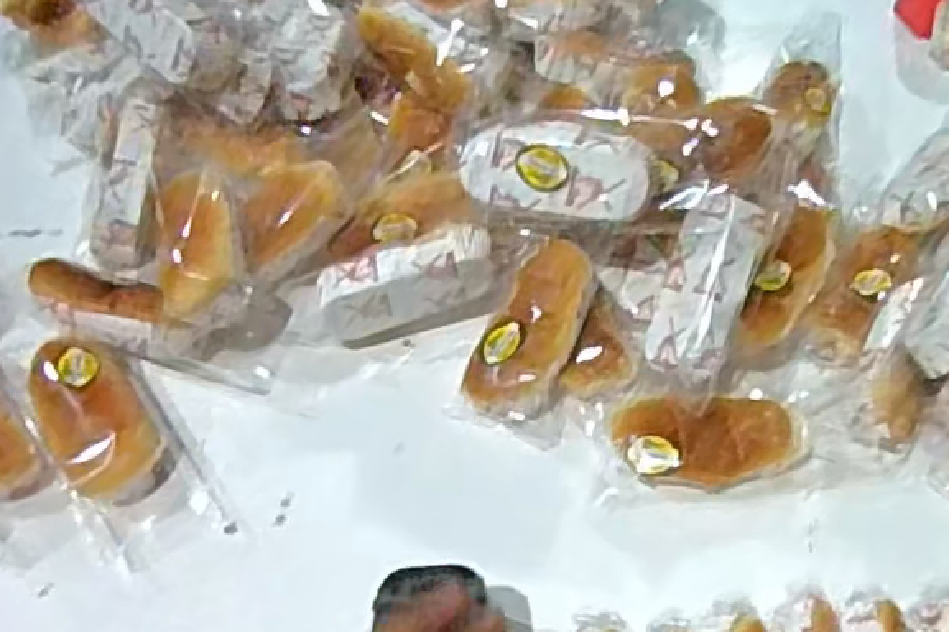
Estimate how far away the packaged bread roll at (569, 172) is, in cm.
69.0
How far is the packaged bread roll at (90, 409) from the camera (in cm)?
70.7
